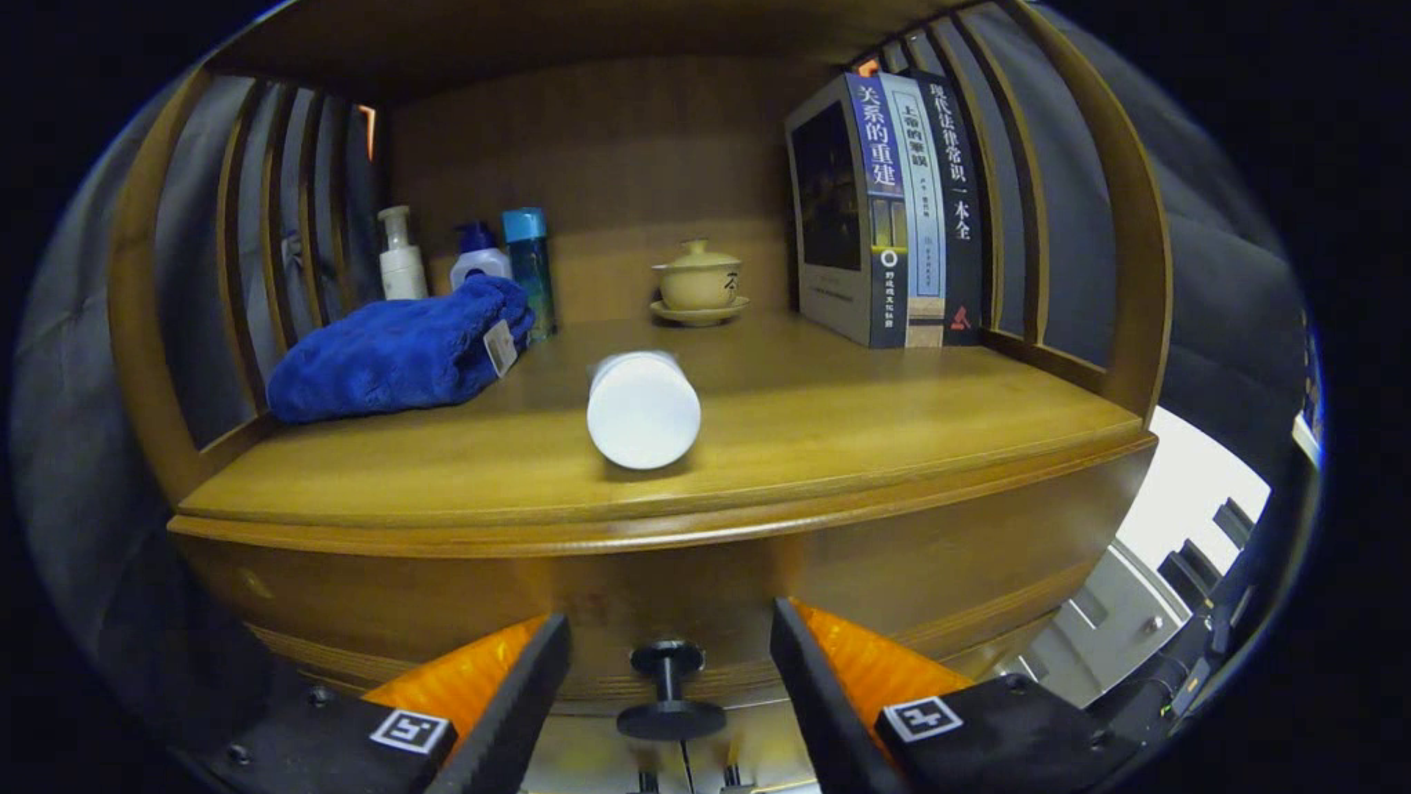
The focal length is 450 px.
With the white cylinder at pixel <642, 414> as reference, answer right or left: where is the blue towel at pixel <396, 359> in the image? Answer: Left.
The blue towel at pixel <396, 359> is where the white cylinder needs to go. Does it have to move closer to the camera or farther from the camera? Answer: Farther.
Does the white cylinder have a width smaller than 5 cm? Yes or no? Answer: Yes.
